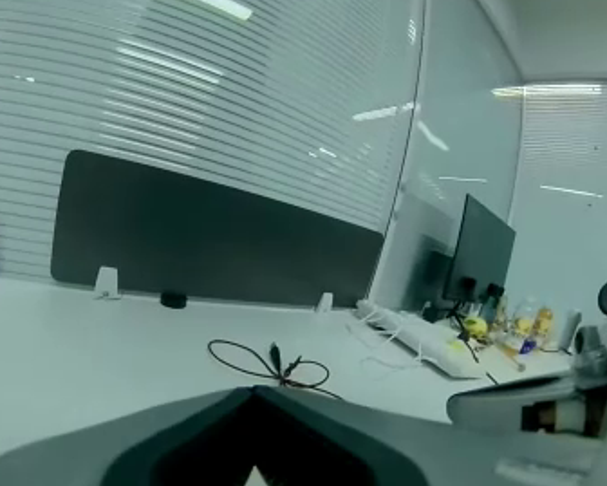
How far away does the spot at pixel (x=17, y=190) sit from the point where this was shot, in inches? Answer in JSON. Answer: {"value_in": 11.9}
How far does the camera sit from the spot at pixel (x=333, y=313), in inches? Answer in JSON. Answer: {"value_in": 29.7}
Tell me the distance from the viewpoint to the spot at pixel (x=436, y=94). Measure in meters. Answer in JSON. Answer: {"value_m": 0.922}
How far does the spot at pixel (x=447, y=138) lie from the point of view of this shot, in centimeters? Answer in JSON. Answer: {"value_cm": 100.4}
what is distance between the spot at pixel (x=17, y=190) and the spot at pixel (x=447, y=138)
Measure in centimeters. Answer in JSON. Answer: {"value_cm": 128.8}
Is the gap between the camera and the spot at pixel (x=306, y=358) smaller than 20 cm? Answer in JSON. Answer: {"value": false}
